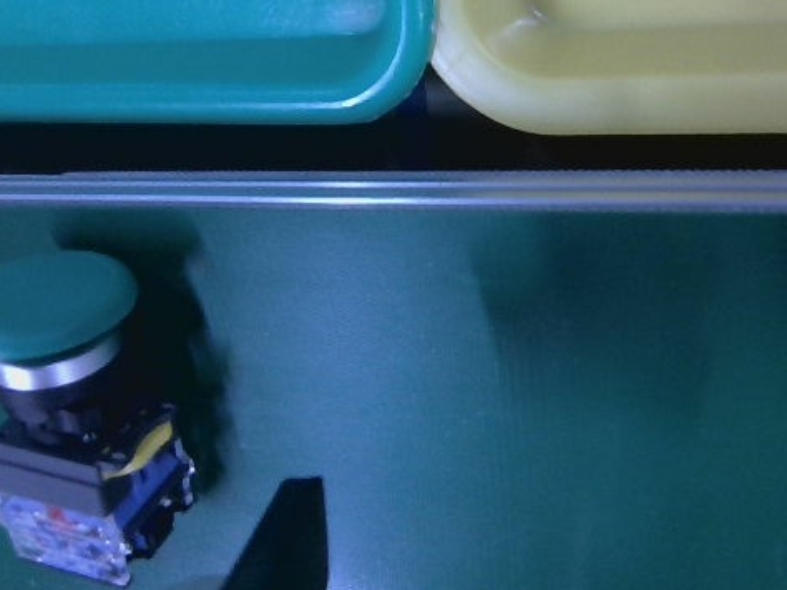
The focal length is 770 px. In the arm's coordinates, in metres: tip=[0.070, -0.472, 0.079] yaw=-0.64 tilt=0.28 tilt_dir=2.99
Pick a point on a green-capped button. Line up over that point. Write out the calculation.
Green-capped button: at (39, 304)
Going straight down, the gripper lands at: (568, 447)
Gap right in the picture ≈ -0.121 m
Gap up in the picture ≈ 0.033 m
Picture right, in the arm's axes = (cos(yaw), sin(yaw)) = (cos(-0.64), sin(-0.64)) = (0.802, -0.597)
Picture up, in the arm's axes = (-sin(yaw), cos(yaw)) = (0.597, 0.802)
Move = gap right × picture right + gap up × picture up = -0.121 × (0.802, -0.597) + 0.033 × (0.597, 0.802) = (-0.077, 0.099) m
New position = tip + move = (0.070, -0.472) + (-0.077, 0.099) = (-0.007, -0.373) m
Distance to move = √((-0.077)² + 0.099²) = 0.125 m
Lined up before moving (within 0.02 m)? 0.125 ≥ 0.02, so no
